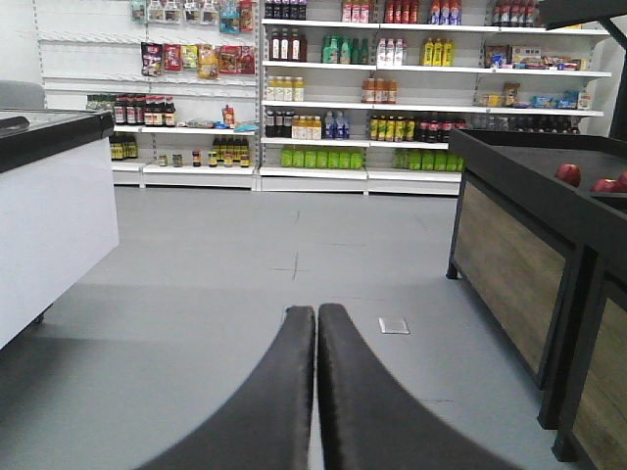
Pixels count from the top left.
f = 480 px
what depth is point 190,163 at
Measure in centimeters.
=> The depth is 418.4 centimeters.
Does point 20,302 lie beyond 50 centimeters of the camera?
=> Yes
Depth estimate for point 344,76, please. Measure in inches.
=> Roughly 161.6 inches from the viewpoint.
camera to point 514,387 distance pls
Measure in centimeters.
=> Point 514,387 sits about 166.3 centimeters away.
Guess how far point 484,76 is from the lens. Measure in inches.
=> 160.2 inches, roughly.
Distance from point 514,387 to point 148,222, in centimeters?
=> About 238.3 centimeters.
